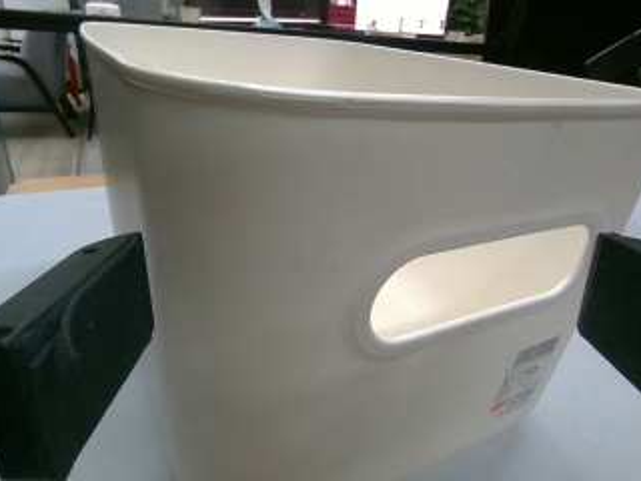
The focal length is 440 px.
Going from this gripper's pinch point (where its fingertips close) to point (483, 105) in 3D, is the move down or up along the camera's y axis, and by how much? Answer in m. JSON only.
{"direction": "up", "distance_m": 0.031}

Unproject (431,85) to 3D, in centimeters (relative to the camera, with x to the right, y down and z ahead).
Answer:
(6.5, -9.1, 25.5)

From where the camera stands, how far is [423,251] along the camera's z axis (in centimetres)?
10.6

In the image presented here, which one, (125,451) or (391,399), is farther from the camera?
(125,451)

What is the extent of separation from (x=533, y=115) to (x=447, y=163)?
0.026m

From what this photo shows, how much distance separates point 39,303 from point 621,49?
0.463 metres

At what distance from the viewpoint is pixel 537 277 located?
20.3cm

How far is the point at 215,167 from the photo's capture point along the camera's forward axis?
81mm

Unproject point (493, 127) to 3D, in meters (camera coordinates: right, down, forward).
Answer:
(0.039, -0.025, 0.098)

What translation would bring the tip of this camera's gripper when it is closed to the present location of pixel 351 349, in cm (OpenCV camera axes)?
(-0.1, 2.6, 0.0)

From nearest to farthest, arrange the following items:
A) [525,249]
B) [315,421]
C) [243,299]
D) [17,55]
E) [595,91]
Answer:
[243,299]
[315,421]
[595,91]
[525,249]
[17,55]

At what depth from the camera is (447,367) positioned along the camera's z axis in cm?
13.9

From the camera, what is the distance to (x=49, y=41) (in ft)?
7.814

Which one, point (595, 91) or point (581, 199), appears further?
point (595, 91)

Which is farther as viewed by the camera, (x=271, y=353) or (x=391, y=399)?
(x=391, y=399)

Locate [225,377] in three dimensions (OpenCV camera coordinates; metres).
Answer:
(-0.023, 0.033, 0.105)

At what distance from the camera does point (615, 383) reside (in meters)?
0.238

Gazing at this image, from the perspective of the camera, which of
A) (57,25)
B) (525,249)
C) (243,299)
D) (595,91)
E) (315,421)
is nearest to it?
(243,299)

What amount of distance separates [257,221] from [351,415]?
7.2 cm

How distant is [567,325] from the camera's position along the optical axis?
0.552ft

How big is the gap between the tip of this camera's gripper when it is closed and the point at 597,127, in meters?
0.073

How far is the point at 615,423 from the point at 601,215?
0.131 meters

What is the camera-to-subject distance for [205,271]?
0.303ft

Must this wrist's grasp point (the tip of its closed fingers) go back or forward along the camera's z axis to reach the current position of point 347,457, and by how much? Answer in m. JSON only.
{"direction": "forward", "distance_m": 0.027}

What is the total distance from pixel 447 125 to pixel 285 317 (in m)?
0.054

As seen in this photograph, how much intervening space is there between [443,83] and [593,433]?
19.6 cm

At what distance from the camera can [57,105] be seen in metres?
2.500
